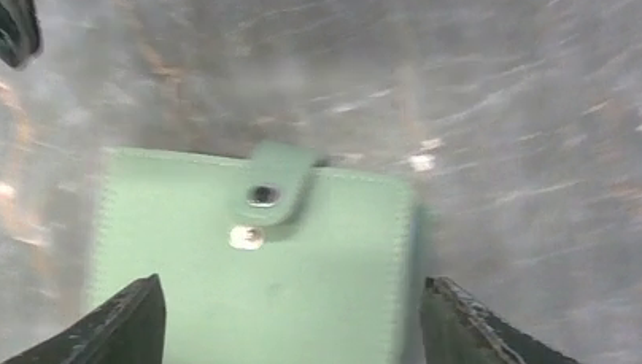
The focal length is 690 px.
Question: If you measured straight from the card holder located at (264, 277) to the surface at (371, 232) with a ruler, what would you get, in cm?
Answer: around 3.7 cm

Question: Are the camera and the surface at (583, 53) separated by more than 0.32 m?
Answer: no

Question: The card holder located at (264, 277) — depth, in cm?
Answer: around 22.0 cm

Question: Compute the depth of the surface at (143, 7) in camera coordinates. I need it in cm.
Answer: around 28.2 cm

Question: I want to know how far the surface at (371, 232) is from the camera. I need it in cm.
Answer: around 22.0 cm

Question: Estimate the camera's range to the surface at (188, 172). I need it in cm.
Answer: around 23.1 cm

